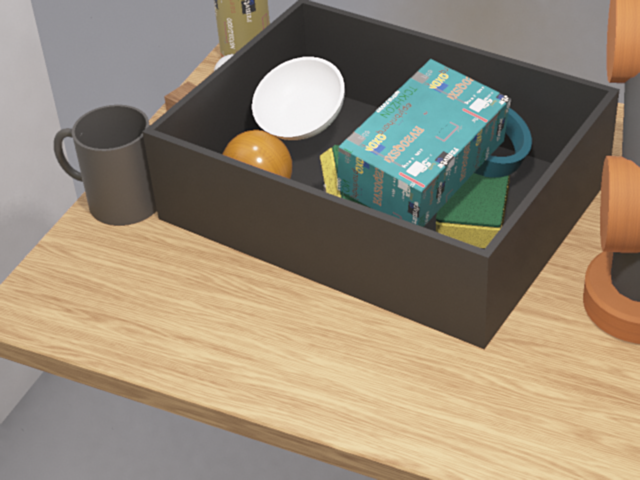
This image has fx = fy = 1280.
What's the z-distance of the box near (422,144) from the camera (feet)? A rough figure will do. Reply in plain English.
It's roughly 4 feet from the lens.
the camera and the mug near (112,169) less than 8 feet apart? Write 1 for yes and 0 for no.
1
Camera distance of the sponge near (475,210) (feet)? A rough figure will do. Reply in plain English.
It's roughly 4 feet from the lens.
Could you check if the bowl near (299,98) is closer to the camera than 7 feet? Write 1 for yes and 0 for no.
1
Tell me if the spot at (28,310) is beyond 2 feet from the camera. Write 1 for yes and 0 for no.
1
Give the depth of the spot at (67,195) relative to the camera. [feet] A rough figure will do. Reply in plain English.
Maybe 7 feet.
